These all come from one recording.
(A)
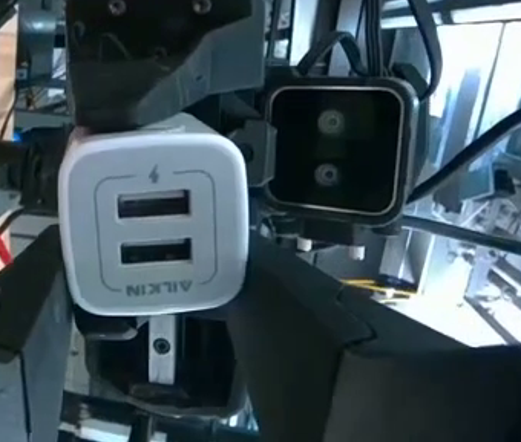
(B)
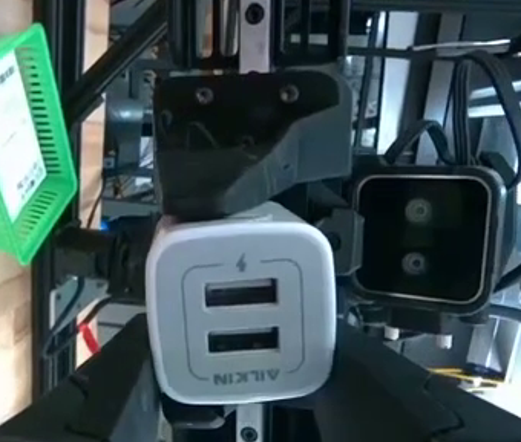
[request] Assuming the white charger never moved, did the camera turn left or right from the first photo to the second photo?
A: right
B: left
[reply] B
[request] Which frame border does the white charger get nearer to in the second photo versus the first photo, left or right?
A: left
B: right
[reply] B
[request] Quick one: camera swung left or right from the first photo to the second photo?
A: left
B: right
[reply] A
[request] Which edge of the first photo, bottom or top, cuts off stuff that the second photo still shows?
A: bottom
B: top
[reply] B
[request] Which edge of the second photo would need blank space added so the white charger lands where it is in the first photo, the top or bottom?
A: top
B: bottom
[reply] B
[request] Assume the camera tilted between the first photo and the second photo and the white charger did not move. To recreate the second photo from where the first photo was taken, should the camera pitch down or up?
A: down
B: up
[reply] B
